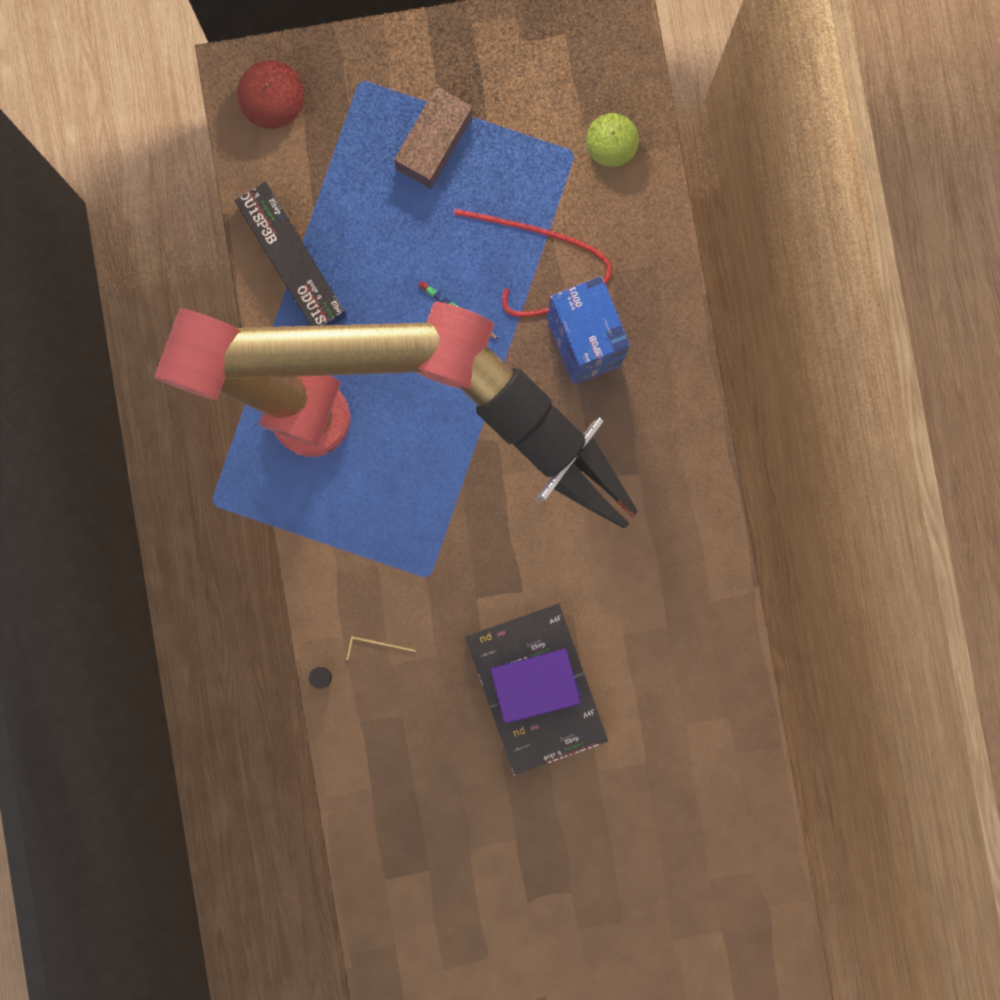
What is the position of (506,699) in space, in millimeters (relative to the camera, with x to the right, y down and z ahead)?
(8, 241, 2527)

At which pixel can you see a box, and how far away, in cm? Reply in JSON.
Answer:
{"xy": [535, 685], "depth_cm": 252.8}

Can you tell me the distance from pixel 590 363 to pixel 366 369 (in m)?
0.287

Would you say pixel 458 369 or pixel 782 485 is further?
pixel 782 485

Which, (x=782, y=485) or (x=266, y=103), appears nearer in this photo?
(x=266, y=103)

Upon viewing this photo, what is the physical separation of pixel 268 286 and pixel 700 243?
0.999 m

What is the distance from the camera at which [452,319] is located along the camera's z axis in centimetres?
233.4

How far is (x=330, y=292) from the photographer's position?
2573 mm

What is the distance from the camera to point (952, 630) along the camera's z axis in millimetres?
2278

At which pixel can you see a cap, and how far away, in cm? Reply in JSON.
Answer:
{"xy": [320, 677], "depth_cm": 255.1}

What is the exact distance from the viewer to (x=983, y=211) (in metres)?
3.395

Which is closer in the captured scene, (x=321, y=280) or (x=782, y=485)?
(x=321, y=280)

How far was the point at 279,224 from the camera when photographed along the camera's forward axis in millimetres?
2578

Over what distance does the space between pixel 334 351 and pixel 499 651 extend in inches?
18.53

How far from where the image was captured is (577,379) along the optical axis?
256.4 cm

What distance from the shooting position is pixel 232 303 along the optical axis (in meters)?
3.380

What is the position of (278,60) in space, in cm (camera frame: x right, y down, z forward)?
(-27.9, -55.5, 263.8)

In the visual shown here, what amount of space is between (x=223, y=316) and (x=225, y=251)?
10.6 cm

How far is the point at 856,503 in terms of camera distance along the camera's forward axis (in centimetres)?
267.4
